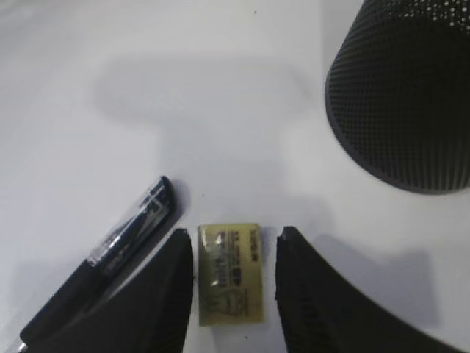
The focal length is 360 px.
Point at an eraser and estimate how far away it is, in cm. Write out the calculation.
Location: (231, 274)
Edge pixels: (229, 223), (231, 324)
Size in the image = sqrt((231 - 229)^2 + (324 - 223)^2) = 101 px
Physical size ≈ 3.2 cm
Distance from the camera = focal length * physical size / size in the image = 360 * 3.2 / 101 = 11.4 cm
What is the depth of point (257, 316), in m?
0.116
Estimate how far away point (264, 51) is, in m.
0.164
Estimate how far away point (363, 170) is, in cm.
14.6
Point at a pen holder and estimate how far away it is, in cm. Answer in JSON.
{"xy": [404, 96], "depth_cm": 10.5}
